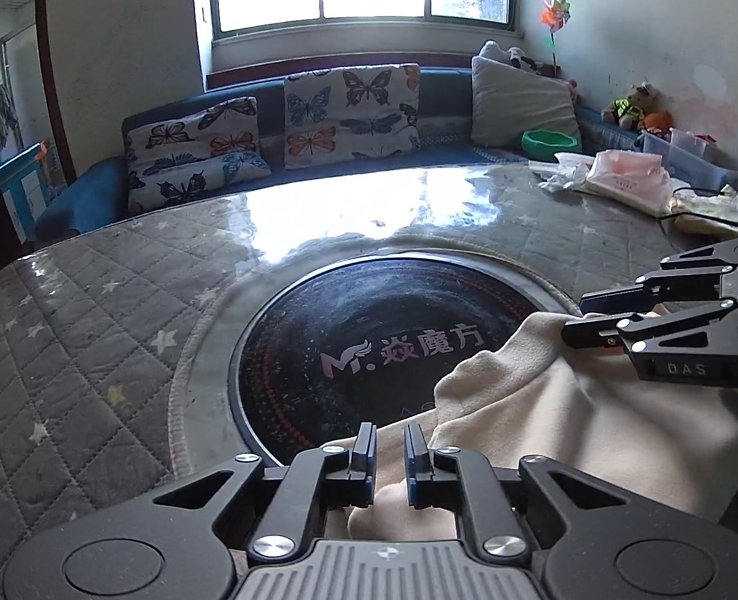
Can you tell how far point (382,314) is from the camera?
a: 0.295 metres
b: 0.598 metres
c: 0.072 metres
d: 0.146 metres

a: 0.295 metres

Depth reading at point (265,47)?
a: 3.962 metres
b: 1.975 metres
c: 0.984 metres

b: 1.975 metres

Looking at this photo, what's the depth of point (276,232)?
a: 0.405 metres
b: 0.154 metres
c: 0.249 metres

a: 0.405 metres

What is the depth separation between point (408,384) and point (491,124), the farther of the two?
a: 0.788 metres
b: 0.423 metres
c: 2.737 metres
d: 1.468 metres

d: 1.468 metres

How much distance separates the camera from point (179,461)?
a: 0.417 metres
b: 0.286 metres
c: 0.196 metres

c: 0.196 metres

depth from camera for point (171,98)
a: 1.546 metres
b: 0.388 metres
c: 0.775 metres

a: 1.546 metres

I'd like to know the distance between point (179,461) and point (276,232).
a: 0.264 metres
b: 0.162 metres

a: 0.264 metres

